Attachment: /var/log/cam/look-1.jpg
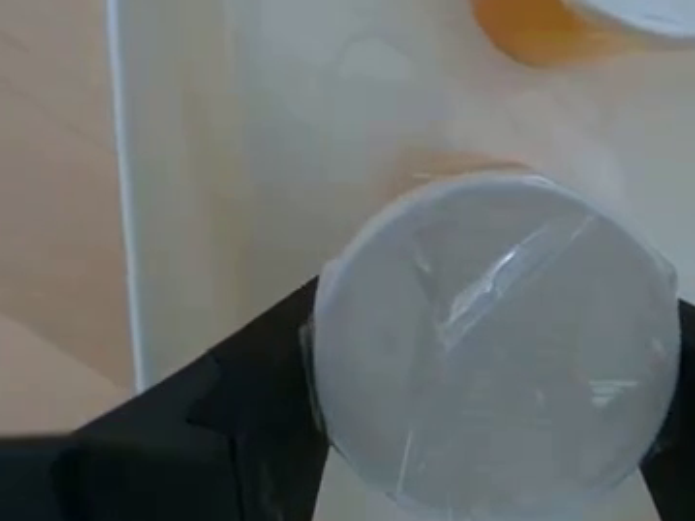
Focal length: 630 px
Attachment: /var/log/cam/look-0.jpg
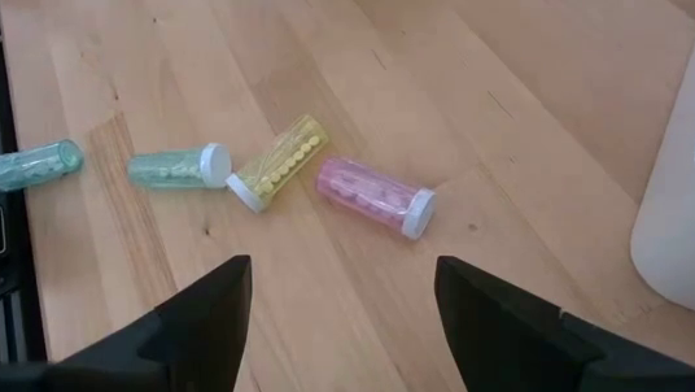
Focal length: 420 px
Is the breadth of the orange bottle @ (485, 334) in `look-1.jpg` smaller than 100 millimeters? Yep.
